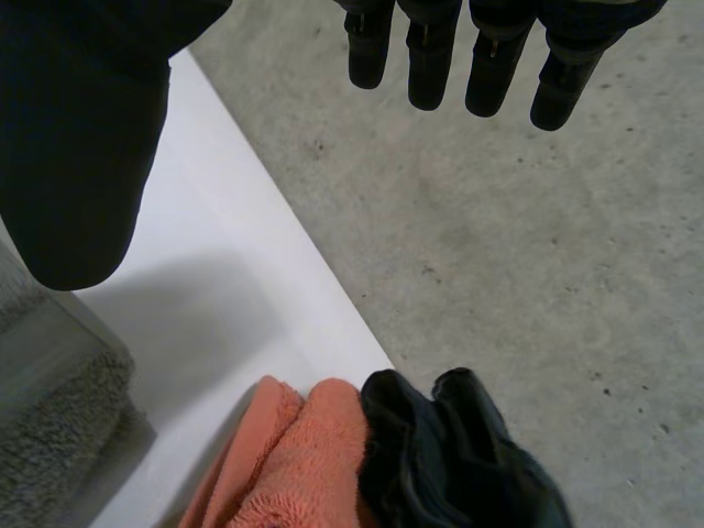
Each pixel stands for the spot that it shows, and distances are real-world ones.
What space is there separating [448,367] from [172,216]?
1.259 feet

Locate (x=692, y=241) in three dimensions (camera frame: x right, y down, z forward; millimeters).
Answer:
(364, -20, 454)

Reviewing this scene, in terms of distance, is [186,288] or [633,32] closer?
[186,288]

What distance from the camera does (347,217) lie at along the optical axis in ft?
1.810

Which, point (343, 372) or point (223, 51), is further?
point (223, 51)

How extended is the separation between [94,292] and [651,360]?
1.824 feet

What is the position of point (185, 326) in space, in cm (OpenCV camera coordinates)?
(-11.0, 4.4, 29.2)

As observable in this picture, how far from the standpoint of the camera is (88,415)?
0.673 feet

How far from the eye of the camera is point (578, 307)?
49.9 cm

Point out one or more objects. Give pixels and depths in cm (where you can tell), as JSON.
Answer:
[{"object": "orange cloth", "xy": [297, 451], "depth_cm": 19.7}, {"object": "black cloth", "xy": [450, 462]}]

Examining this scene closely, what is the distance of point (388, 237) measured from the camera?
542 mm

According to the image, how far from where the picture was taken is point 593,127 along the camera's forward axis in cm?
45.7

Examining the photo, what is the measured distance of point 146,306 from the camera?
0.274m

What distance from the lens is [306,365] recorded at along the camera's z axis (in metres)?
0.395

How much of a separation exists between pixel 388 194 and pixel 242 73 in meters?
0.243

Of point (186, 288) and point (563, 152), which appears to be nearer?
point (186, 288)

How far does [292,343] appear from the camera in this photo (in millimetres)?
394

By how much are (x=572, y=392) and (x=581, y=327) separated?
8.3cm
